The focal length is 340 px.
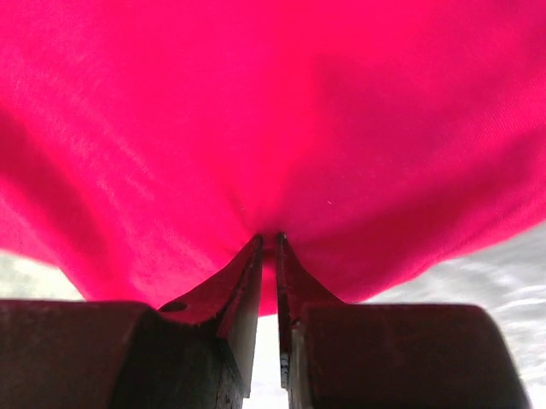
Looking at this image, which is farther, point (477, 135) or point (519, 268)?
point (519, 268)

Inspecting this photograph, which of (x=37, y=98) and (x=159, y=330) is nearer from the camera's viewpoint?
(x=159, y=330)

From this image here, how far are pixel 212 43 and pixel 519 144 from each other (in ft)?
0.348

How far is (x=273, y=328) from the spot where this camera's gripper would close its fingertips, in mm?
96

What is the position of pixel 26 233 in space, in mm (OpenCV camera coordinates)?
(-114, 14, 149)

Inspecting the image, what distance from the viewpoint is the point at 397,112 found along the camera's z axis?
0.109 meters

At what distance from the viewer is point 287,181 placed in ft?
0.433

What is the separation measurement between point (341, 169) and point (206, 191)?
0.056m

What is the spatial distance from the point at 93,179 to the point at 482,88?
0.482ft

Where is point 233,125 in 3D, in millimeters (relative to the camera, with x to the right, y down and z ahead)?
(-17, -28, 121)

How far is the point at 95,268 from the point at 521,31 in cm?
18.9

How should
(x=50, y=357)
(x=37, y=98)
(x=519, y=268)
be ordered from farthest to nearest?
1. (x=519, y=268)
2. (x=37, y=98)
3. (x=50, y=357)

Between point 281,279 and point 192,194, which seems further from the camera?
point 192,194

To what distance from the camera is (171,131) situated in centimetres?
12.6

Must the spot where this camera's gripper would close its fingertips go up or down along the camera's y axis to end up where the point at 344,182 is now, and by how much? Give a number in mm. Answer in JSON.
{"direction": "up", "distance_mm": 26}

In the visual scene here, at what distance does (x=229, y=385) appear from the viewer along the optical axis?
0.301 ft

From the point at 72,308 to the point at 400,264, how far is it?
14.4 centimetres

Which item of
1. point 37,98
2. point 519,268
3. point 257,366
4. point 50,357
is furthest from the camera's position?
point 257,366

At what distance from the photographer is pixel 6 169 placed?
13.0 centimetres

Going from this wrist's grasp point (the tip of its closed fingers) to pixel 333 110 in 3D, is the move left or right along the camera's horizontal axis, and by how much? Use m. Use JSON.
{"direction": "right", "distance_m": 0.023}

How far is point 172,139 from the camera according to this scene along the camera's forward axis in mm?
128

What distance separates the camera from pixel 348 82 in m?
0.106

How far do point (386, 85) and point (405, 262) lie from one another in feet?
0.275

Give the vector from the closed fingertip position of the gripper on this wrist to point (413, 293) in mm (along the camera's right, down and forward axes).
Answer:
(77, 30, 30)

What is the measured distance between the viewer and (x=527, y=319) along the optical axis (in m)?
0.196

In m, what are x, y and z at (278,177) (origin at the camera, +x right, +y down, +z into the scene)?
(0.000, -0.010, 0.132)

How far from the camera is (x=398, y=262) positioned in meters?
0.153
